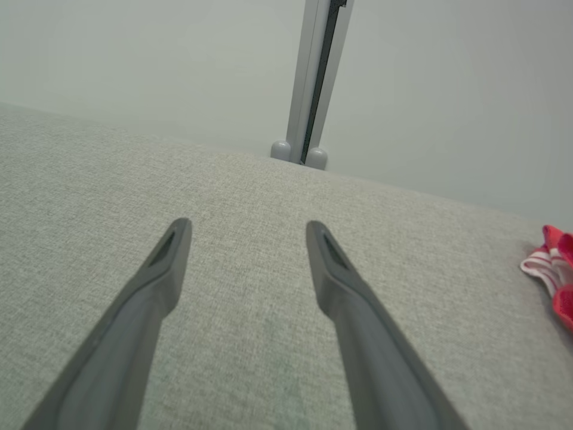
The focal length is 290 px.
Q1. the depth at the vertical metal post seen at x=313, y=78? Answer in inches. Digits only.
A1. 19.6

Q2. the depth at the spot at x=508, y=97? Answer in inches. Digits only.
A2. 17.4

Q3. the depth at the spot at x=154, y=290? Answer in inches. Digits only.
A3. 2.9

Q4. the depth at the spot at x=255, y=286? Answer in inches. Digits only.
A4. 6.3

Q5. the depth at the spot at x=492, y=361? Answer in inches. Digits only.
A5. 6.0

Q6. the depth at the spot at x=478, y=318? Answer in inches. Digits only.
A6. 6.7

